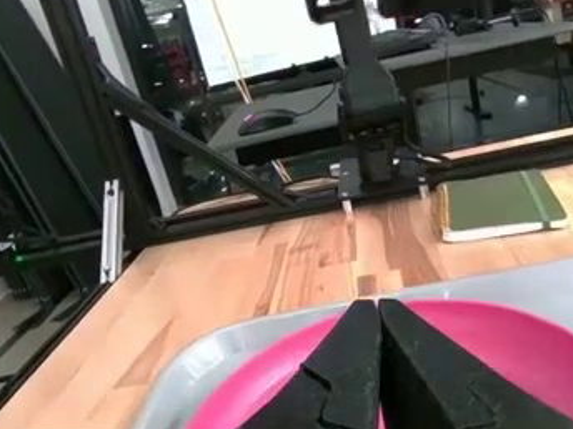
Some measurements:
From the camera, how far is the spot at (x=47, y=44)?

Roughly 10.5 ft.

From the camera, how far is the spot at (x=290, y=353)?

Roughly 1.3 ft.

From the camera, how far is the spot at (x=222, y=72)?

Roughly 10.6 ft.

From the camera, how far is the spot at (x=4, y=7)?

Roughly 9.7 ft.

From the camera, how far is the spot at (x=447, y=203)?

Roughly 2.1 ft.

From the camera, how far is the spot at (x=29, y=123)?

Roughly 9.4 ft.

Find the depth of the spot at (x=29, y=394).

Roughly 1.6 ft.

